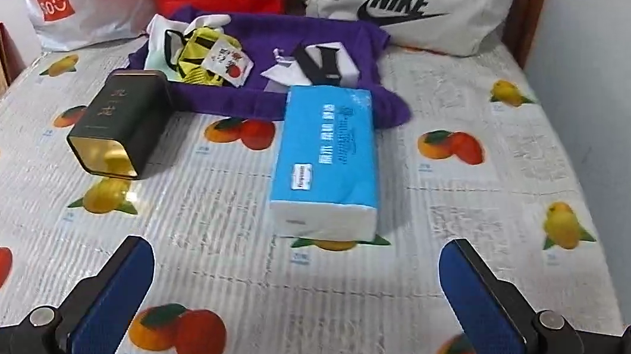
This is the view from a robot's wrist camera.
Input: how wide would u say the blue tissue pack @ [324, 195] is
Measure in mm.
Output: 84
